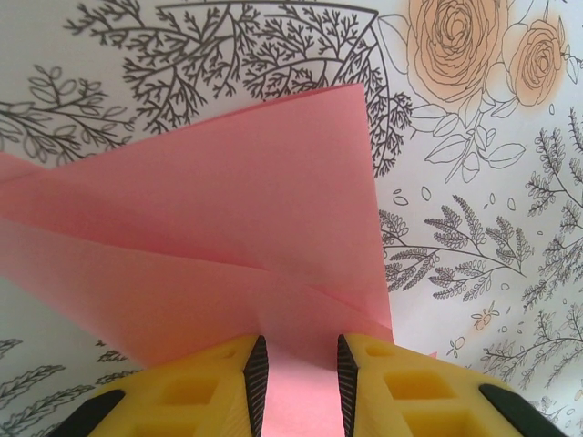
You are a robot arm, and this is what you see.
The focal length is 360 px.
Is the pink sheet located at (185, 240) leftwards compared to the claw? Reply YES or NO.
YES
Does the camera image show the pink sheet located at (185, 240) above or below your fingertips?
above
